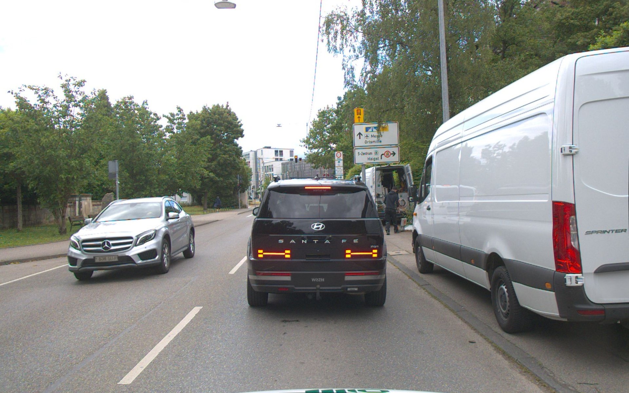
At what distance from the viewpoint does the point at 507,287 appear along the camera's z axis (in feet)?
19.0

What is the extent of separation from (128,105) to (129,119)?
78 cm

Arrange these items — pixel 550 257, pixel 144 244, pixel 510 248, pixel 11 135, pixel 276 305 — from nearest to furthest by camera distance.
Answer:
1. pixel 550 257
2. pixel 510 248
3. pixel 276 305
4. pixel 144 244
5. pixel 11 135

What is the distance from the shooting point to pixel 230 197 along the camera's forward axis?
72586mm

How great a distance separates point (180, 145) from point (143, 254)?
26.8 meters

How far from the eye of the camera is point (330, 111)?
63.5m

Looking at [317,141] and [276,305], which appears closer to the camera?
[276,305]

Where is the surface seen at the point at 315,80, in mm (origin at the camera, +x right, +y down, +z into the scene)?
(-162, -4669, 22996)

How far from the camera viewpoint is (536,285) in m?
5.02

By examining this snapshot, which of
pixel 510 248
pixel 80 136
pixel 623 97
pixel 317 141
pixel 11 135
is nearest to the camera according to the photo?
pixel 623 97

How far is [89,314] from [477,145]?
545cm

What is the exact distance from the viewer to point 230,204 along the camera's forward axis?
72.4 meters

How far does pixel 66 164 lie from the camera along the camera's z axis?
2290 centimetres

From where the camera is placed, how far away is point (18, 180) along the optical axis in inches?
1140

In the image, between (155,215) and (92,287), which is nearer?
(92,287)

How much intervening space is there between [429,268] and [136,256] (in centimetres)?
578

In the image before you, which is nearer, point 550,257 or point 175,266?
point 550,257

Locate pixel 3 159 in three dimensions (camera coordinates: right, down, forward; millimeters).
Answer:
(-15237, -1566, 25448)

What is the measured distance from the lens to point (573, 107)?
4.45m

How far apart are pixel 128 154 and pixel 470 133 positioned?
28.7 metres

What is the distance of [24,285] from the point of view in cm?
1069

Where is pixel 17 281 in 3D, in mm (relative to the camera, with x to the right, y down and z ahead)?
(-6417, 1784, 11232)

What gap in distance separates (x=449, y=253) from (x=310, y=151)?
198ft
